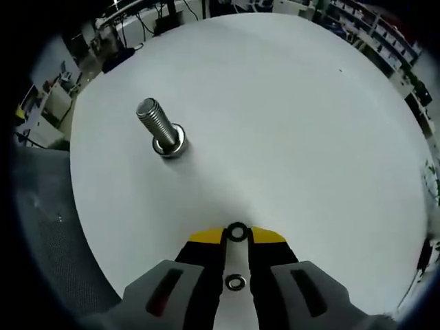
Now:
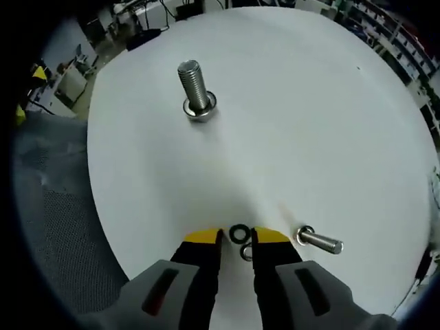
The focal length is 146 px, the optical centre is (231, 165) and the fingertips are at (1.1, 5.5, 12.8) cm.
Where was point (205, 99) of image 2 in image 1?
[173, 136]
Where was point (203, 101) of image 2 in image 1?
[171, 138]
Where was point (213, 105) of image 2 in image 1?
[182, 141]
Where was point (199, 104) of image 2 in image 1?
[168, 140]
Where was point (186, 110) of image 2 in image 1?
[156, 148]
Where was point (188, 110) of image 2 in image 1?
[158, 148]
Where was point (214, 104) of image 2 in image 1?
[183, 139]
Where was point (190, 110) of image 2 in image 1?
[161, 147]
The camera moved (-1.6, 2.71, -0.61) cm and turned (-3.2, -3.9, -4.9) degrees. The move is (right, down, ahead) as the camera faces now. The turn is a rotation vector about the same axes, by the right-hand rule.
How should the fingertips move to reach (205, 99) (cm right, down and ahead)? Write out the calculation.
In image 1: (173, 136)
Lens distortion: too large to triangulate
Estimated depth ~ 13.3 cm
Right of the camera ~ -2.6 cm
Down from the camera ~ -6.5 cm
Offset = (right, down, depth) - fingertips = (-2.6, -6.5, 13.3) - (1.1, 5.5, 12.8) = (-3.7, -12.0, 0.5) cm
Between the fingers? no
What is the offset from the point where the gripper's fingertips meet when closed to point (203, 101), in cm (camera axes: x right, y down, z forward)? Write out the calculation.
In image 1: (171, 138)
Lens distortion: too large to triangulate
Estimated depth ~ 13.3 cm
Right of the camera ~ -2.8 cm
Down from the camera ~ -6.3 cm
Offset = (right, down, depth) - fingertips = (-2.8, -6.3, 13.3) - (1.1, 5.5, 12.8) = (-3.9, -11.8, 0.5) cm
Between the fingers? no
